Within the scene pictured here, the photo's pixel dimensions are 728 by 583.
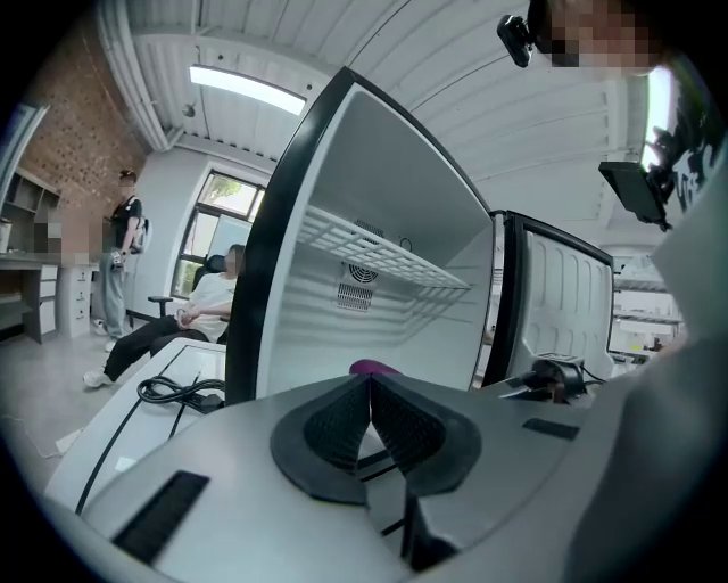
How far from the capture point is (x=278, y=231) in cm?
10.4

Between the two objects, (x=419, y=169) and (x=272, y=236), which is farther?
(x=419, y=169)

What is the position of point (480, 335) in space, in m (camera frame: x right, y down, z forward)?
(0.239, 0.094, 0.314)

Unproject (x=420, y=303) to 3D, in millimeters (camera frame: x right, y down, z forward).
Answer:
(146, 35, 451)

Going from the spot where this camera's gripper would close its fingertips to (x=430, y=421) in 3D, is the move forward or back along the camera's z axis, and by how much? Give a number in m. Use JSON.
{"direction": "back", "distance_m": 0.051}

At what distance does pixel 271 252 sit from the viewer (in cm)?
10.3

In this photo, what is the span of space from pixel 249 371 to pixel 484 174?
2813 millimetres

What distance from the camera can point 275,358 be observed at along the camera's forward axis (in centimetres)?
29.0

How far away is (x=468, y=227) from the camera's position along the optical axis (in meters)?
0.352

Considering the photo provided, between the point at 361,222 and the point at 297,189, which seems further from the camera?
the point at 361,222

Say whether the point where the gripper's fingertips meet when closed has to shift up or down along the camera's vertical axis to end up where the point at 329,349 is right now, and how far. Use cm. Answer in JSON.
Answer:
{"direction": "down", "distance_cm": 7.3}

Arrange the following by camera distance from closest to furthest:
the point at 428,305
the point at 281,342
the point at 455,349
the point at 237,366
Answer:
the point at 237,366
the point at 281,342
the point at 455,349
the point at 428,305

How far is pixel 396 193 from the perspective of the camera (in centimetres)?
30.0

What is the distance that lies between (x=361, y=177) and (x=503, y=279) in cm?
34.0

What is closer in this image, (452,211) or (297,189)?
(297,189)

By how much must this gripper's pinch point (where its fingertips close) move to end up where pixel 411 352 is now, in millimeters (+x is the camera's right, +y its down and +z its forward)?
(115, 116, 335)

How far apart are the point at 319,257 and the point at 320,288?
2.41 inches

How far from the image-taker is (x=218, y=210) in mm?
2291

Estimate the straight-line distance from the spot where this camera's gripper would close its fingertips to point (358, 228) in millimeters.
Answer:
140

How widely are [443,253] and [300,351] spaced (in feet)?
1.341

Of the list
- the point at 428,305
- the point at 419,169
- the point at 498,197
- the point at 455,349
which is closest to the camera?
the point at 419,169

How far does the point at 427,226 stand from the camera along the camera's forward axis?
1.290 ft

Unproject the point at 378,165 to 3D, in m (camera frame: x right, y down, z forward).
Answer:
(0.019, -0.200, 0.240)

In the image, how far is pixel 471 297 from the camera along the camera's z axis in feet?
1.130

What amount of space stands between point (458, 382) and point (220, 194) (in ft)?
12.719

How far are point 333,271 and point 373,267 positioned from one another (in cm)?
8.3

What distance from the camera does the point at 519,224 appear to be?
11.28 inches
